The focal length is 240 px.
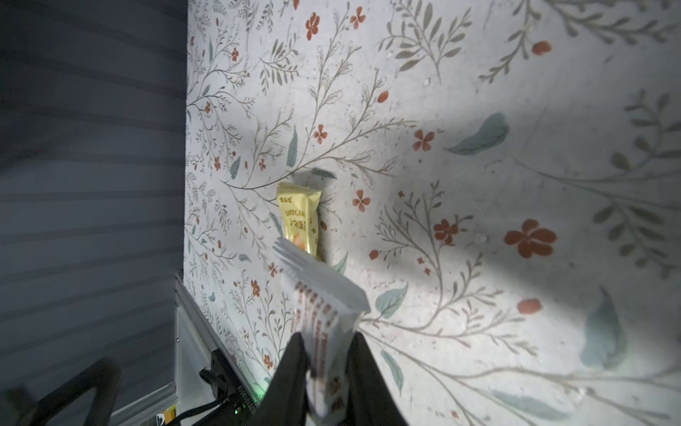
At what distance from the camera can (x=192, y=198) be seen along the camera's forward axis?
396mm

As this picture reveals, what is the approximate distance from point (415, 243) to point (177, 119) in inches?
17.38

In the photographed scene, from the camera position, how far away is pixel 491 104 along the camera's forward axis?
0.377 ft

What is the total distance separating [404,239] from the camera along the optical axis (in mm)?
149

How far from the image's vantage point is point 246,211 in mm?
280

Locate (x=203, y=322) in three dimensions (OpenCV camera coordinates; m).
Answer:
(-0.213, 0.179, 0.401)

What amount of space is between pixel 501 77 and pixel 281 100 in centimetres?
17.2

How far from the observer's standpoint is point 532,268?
0.356 ft

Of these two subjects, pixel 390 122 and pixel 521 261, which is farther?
pixel 390 122

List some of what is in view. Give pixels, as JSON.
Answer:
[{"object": "white cookie", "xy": [316, 291]}]

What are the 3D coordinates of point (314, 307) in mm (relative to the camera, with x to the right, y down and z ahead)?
(-5, 31, 80)

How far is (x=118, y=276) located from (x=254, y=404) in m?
0.329

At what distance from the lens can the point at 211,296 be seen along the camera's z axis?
37.1cm

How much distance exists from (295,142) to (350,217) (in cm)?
8.5

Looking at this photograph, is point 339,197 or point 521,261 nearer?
point 521,261

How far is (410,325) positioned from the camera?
0.495 feet

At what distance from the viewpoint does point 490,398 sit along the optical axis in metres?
0.123

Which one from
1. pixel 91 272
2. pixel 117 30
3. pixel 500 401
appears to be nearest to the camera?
pixel 500 401
